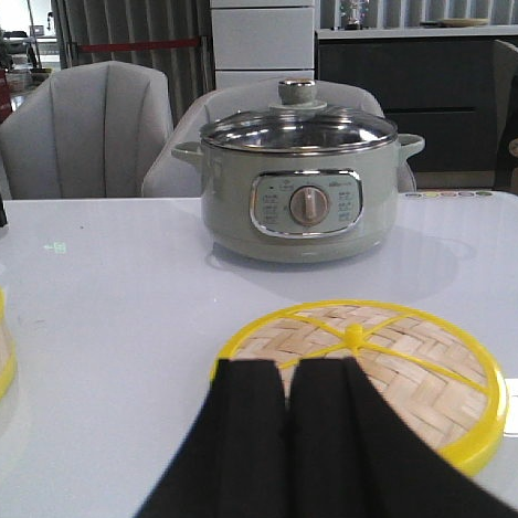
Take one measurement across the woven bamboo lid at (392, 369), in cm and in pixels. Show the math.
Real size: about 20.8 cm
Opposite edges: (267, 315), (504, 417)
Apparent size = sqrt((504 - 267)^2 + (417 - 315)^2) = 258 px
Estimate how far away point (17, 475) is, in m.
0.35
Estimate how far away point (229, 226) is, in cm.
61.4
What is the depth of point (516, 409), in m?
0.40
